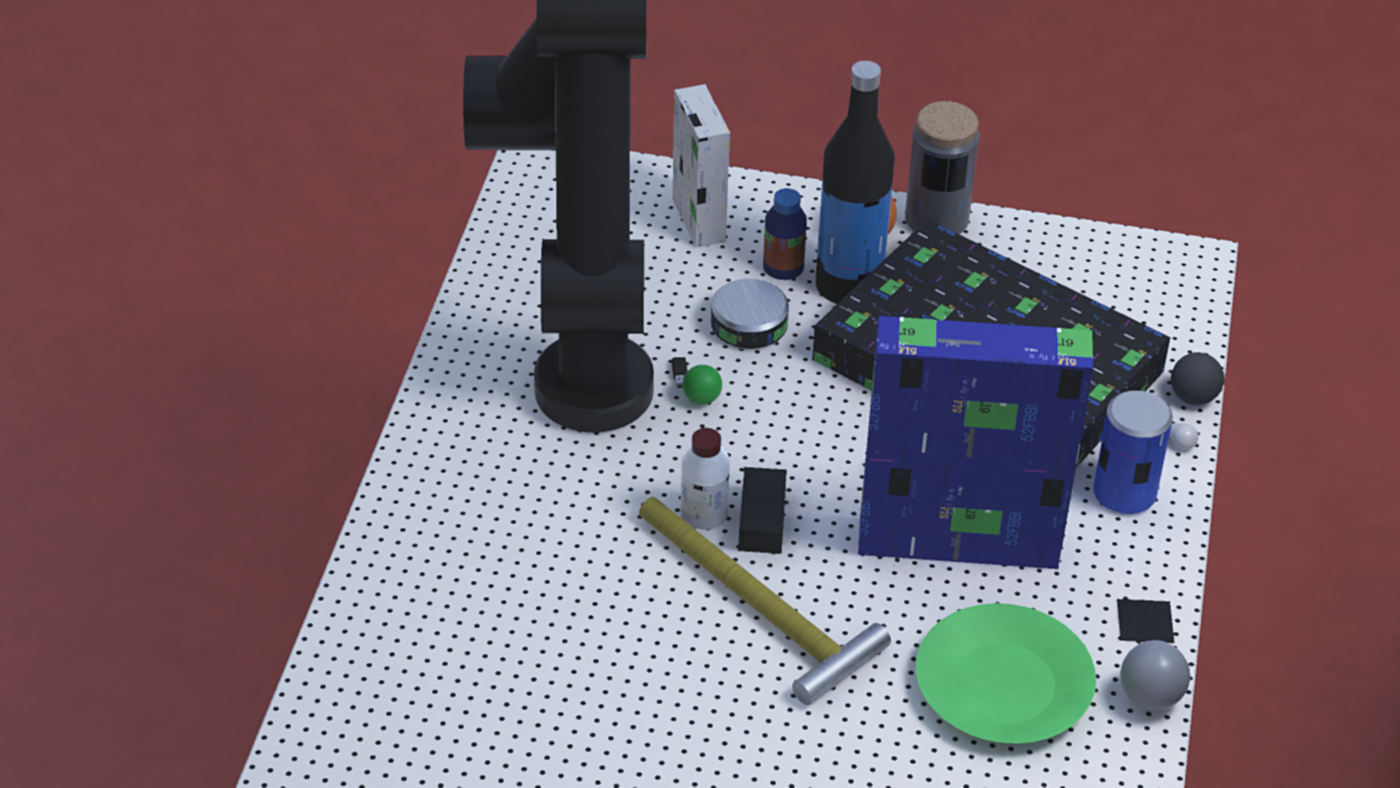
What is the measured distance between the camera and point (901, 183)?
4.170 metres

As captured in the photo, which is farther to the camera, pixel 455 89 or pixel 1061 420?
pixel 455 89

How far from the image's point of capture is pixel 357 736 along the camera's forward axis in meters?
2.555

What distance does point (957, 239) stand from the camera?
2997 millimetres

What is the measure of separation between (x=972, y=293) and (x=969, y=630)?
44.7 cm

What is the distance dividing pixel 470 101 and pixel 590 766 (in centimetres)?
69.8

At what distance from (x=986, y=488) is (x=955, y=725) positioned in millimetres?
244

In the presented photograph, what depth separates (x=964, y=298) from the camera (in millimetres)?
2929

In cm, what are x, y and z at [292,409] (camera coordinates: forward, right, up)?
(379.4, -57.3, -2.2)

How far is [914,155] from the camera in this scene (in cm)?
301.3

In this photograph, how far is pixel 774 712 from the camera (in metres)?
2.586

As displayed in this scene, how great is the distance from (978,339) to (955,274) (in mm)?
418

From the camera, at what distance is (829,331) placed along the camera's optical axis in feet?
9.472

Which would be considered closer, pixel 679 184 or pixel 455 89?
pixel 679 184

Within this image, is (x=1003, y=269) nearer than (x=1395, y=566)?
Yes

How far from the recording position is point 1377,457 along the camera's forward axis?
3771 mm

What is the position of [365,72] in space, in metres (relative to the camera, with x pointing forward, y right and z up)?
(4.339, -0.538, 0.517)

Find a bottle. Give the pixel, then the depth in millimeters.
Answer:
(785, 236), 2977 millimeters
